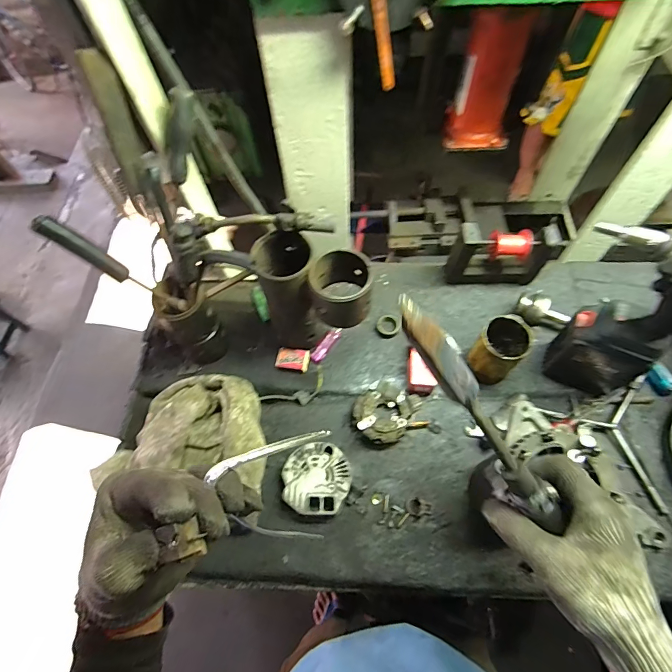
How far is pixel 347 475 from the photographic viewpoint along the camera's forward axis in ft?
2.012

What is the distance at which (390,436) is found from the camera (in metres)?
0.624

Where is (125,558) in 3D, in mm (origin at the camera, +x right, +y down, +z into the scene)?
(-124, 131, 228)

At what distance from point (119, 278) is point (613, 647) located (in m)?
0.648

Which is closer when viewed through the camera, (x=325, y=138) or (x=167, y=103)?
(x=167, y=103)

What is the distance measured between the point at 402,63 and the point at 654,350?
1702 mm

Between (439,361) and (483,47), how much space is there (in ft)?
2.230

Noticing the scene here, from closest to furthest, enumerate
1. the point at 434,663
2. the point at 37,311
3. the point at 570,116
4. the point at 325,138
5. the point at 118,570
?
1. the point at 118,570
2. the point at 434,663
3. the point at 325,138
4. the point at 570,116
5. the point at 37,311

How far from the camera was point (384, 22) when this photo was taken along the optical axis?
1.692 ft

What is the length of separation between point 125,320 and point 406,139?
1.737m

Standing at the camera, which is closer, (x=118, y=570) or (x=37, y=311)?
(x=118, y=570)

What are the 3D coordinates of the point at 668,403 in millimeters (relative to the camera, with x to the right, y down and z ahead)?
(572, 117, 666)

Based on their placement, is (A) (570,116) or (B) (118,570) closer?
(B) (118,570)

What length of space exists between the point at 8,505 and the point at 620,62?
93.23 inches

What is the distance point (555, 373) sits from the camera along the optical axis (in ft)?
2.228

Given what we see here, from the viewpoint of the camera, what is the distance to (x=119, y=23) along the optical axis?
15.57 inches

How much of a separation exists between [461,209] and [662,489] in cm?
73.5

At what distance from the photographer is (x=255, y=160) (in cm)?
210.3

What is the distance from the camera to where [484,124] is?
0.783 meters

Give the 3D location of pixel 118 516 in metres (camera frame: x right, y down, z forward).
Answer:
(-0.148, 0.124, 0.265)

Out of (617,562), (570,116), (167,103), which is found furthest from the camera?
(570,116)

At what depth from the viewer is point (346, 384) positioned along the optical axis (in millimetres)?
708

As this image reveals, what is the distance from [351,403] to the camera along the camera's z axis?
68.7 cm
